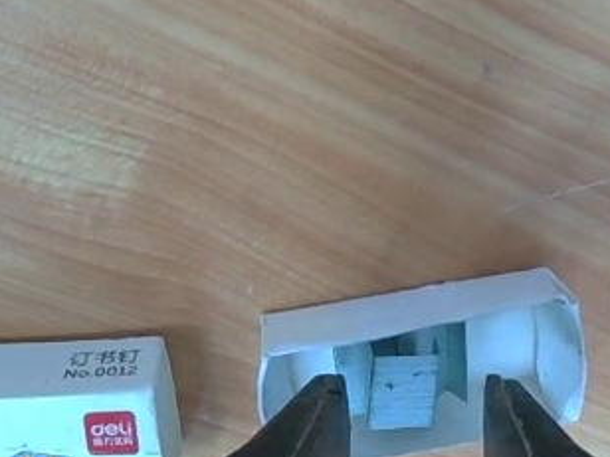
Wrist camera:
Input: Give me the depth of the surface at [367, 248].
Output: 6.1 inches
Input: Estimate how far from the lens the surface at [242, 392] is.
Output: 6.6 inches
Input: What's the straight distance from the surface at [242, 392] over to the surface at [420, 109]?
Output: 2.6 inches
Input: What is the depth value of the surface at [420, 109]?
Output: 5.6 inches
